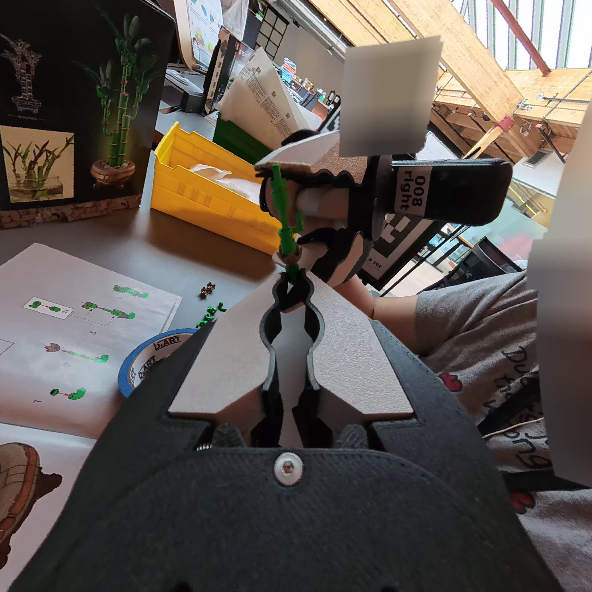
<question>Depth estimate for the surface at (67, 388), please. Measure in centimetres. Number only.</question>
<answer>22.4</answer>
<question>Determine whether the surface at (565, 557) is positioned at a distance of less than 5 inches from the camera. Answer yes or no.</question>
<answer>No.</answer>
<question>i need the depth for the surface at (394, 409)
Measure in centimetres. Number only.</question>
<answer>6.5</answer>
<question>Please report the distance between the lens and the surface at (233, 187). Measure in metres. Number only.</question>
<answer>0.520</answer>
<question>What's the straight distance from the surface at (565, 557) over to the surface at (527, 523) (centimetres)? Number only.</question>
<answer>2.7</answer>
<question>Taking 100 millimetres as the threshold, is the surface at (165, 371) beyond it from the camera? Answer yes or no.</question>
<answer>No.</answer>
